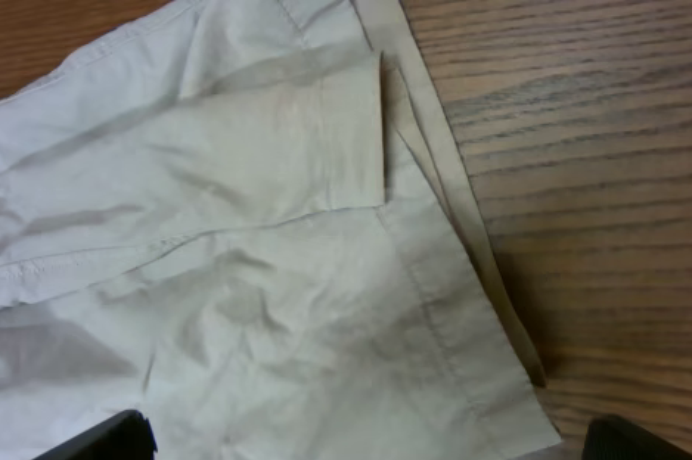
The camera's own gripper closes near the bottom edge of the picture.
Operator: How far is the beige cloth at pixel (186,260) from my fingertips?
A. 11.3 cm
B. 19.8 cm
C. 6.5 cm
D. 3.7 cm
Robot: B. 19.8 cm
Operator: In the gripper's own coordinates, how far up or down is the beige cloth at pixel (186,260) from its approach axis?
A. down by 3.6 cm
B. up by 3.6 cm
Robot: A. down by 3.6 cm
